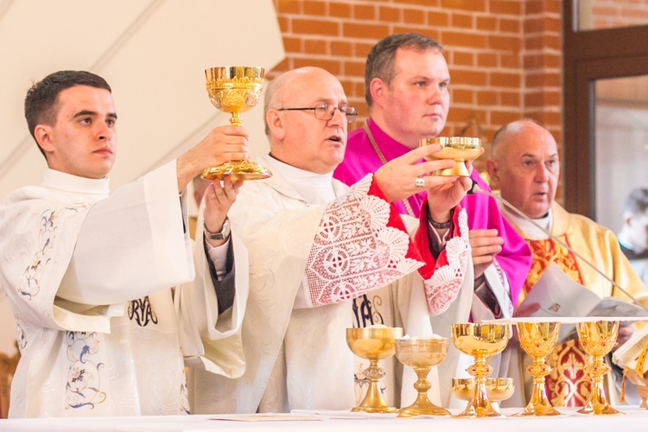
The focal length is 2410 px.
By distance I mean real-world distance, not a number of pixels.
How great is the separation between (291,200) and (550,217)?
2.76 metres

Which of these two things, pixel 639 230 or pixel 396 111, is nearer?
pixel 396 111

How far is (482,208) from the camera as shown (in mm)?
9020

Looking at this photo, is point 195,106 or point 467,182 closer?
point 467,182

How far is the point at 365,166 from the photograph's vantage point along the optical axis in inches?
347

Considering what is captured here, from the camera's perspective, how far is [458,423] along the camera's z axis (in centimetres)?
517

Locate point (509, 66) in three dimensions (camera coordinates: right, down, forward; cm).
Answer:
(111, -90, 1439)

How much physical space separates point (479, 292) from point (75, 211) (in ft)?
6.56

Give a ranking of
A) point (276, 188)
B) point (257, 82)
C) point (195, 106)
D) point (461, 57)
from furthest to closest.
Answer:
point (461, 57) → point (195, 106) → point (276, 188) → point (257, 82)

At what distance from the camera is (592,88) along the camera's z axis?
47.2ft

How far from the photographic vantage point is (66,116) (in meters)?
7.44

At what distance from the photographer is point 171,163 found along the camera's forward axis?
6513 mm

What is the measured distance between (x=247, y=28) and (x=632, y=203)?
3749mm

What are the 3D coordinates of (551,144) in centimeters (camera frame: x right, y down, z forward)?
(96, -30, 1010)

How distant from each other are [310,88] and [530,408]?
207 centimetres

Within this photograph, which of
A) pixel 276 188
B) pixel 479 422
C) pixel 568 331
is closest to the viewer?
pixel 479 422

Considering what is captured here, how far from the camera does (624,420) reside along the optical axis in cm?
545

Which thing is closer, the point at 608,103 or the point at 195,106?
the point at 195,106

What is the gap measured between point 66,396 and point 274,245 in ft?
2.56

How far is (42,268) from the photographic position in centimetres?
674

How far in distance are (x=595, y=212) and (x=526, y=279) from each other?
4.59 m

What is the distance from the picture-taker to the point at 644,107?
47.4 ft

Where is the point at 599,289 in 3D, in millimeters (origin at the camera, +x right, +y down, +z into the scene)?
(1165, 313, 10185)
